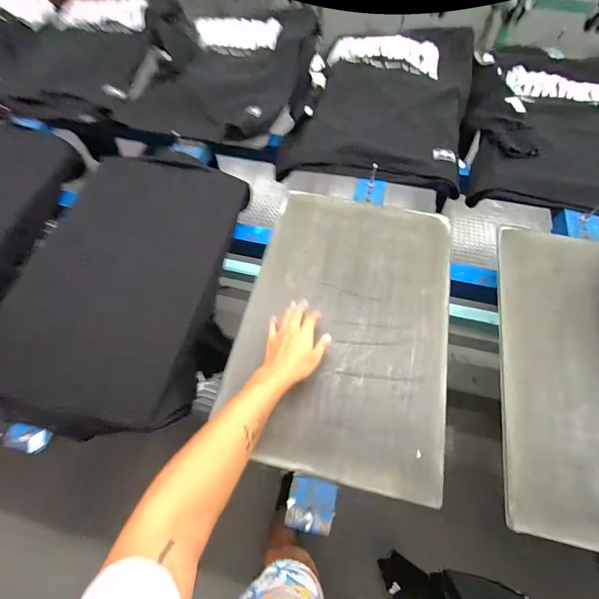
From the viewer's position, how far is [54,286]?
0.835 meters

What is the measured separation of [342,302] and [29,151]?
4.163 ft

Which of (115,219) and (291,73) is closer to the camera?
(115,219)

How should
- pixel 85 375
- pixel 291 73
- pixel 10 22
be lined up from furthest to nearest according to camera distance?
pixel 10 22
pixel 291 73
pixel 85 375

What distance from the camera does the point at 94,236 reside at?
0.917m

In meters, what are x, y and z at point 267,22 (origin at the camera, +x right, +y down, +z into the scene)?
(-0.109, -0.950, 1.138)

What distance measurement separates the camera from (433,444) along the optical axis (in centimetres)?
56.9

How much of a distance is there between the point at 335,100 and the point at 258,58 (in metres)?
0.325

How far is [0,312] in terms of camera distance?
754mm

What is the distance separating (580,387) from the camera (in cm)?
60.6

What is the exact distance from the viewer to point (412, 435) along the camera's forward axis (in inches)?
22.78

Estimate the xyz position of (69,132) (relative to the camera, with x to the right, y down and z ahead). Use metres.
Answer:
(-1.031, -0.747, 1.488)

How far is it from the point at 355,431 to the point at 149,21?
1551 mm

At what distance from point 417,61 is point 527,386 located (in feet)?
3.378

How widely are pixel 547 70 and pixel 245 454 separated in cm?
138.3

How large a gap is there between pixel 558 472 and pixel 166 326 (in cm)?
100.8

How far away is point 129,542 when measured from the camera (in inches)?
12.45

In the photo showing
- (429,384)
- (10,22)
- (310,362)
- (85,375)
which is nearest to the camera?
(310,362)

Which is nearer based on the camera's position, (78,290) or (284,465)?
(284,465)

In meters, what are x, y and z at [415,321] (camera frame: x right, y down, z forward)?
(0.233, 0.044, 0.667)

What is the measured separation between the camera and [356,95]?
3.322ft

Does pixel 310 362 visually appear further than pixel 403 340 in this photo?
No

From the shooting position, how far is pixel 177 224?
107.8 cm
